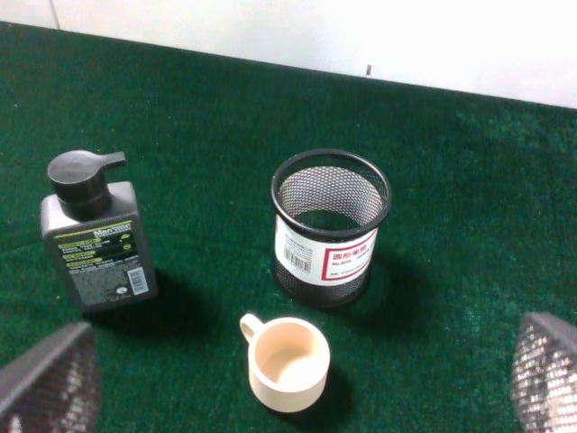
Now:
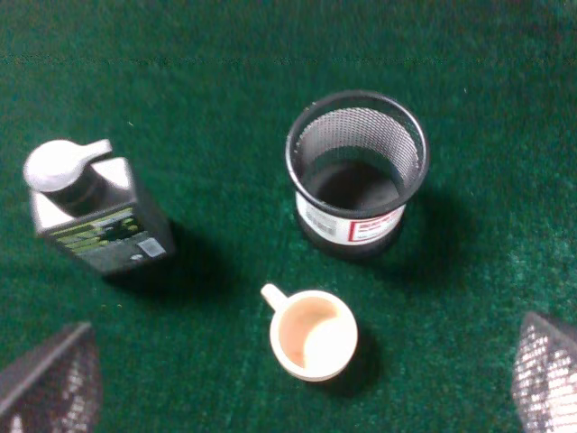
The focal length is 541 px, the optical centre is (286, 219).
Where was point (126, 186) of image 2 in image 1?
[129, 201]
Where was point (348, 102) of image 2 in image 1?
[323, 160]
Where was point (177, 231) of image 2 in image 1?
[160, 277]
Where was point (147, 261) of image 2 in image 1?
[129, 299]
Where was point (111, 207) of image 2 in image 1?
[113, 217]
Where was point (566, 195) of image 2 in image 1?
[510, 266]
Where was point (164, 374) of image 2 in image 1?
[134, 406]
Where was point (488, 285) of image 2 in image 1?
[448, 335]
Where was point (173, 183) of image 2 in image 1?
[160, 239]
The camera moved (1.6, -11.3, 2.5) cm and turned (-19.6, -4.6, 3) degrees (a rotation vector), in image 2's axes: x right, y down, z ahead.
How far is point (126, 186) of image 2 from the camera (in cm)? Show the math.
Match in image 1: (129, 201)
Lens distortion: small
Without the rotation = (129, 201) rotated by (19.6, 4.6, -3) degrees = (160, 16)
Disparity in y = 16 - 186 = -170 px
Pixels from centre = 16 - 219 = -203 px
Depth = (focal length · move down - pixels from centre · move ahead) / disparity = (541 · (-11.3) - (-203) · 2.5) / (-170) = (-6113.3 - (-507.5)) / (-170) = -5605.8 / (-170) = 33.0 cm
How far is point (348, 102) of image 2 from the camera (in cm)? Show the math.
Match in image 1: (323, 160)
Lens distortion: small
Without the rotation = (323, 160) rotated by (19.6, 4.6, -3) degrees = (365, -48)
Disparity in y = -48 - 102 = -150 px
Pixels from centre = -48 - 219 = -267 px
Depth = (focal length · move down - pixels from centre · move ahead) / disparity = (541 · (-11.3) - (-267) · 2.5) / (-150) = (-6113.3 - (-667.5)) / (-150) = -5445.8 / (-150) = 36.3 cm
